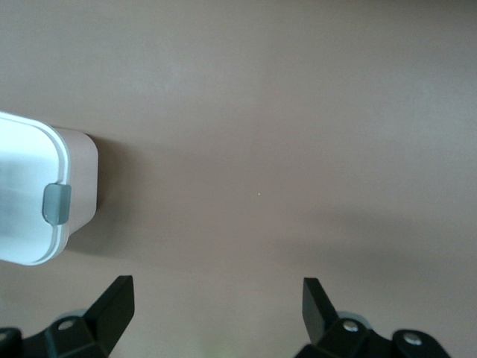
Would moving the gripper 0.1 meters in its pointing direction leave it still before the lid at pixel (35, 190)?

Yes.

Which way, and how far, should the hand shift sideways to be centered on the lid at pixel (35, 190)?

Left by 307 millimeters.

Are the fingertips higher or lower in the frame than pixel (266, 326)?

Higher.

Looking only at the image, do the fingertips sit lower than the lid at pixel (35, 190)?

Yes.

